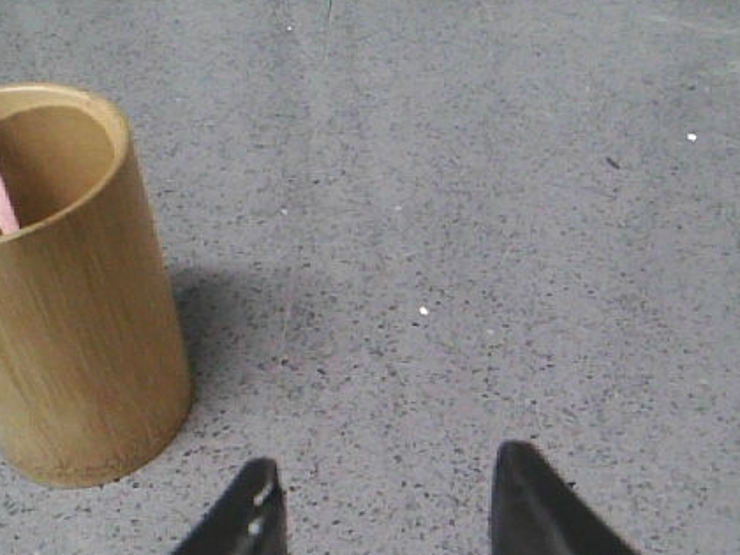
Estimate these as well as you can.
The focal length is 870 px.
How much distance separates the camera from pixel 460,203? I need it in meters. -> ~0.451 m
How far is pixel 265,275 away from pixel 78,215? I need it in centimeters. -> ~16.5 cm
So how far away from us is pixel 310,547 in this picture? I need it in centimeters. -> ~31.6 cm
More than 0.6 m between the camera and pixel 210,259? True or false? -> False
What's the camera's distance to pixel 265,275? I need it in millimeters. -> ~414 mm
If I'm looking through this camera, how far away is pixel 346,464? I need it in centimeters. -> ~34.0 cm
